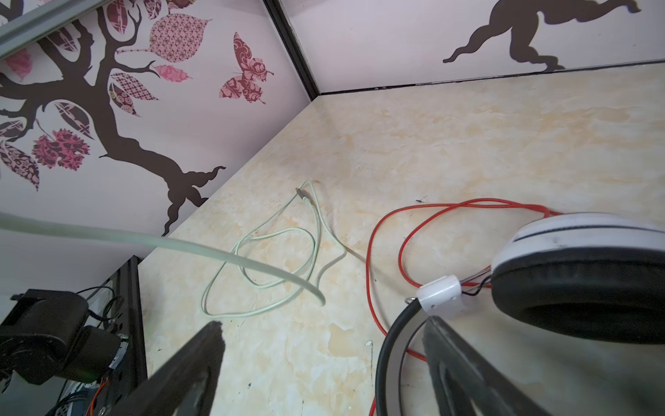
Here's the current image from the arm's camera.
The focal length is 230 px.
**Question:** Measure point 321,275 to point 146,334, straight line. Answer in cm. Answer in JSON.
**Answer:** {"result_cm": 33.2}

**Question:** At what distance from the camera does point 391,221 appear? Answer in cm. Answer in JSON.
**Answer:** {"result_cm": 32.2}

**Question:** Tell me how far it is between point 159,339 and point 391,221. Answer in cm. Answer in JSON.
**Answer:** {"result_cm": 40.4}

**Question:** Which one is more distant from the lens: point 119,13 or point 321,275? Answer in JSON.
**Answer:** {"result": "point 119,13"}

